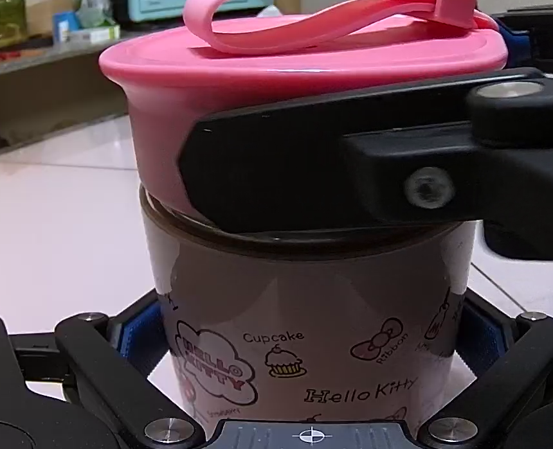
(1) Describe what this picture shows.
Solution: A black gripper with blue pads surrounds a Hello Kitty container with a pink lid on a white tiled surface, with some clutter in the background.
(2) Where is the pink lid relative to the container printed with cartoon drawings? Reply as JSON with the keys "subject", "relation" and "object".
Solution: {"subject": "pink lid", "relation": "on", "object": "container printed with cartoon drawings"}
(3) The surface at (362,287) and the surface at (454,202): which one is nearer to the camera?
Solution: the surface at (454,202)
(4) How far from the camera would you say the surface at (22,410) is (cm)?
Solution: ~6.6 centimetres
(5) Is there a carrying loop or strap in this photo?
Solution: Yes, there is.
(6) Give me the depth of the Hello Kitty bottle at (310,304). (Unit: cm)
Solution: ~8.1 centimetres
